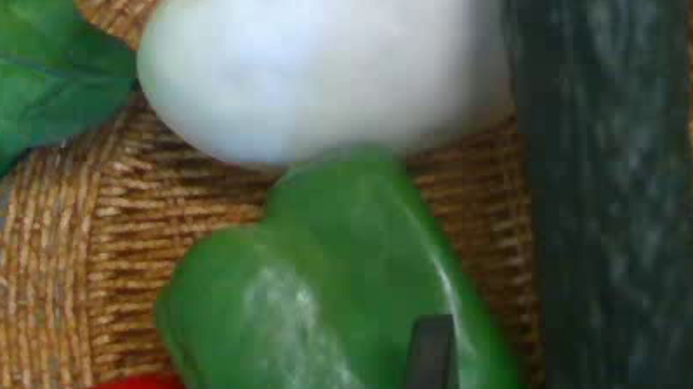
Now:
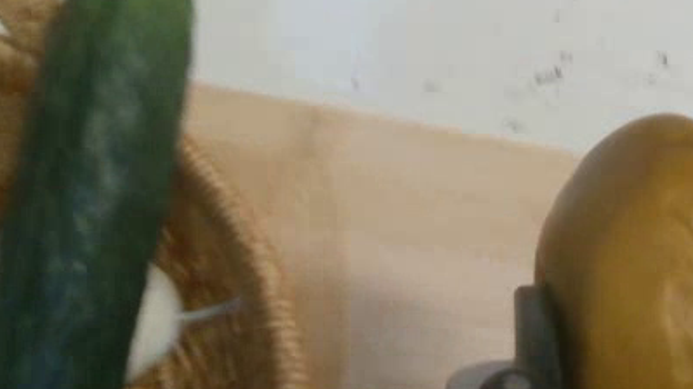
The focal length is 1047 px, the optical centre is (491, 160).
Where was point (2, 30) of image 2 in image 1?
out of view
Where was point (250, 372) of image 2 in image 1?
out of view
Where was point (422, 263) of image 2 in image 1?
out of view
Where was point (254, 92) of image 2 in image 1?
out of view
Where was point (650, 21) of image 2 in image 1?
out of view
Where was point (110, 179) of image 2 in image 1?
out of view
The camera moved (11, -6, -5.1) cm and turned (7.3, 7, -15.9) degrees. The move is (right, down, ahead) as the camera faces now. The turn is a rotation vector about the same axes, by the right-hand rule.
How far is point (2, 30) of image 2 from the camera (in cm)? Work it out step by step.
Match in image 1: out of view, so can't triangulate
Estimated depth ≈ 30.9 cm
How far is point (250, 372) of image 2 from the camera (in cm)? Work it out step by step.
Match in image 1: out of view, so can't triangulate
Estimated depth ≈ 29.9 cm
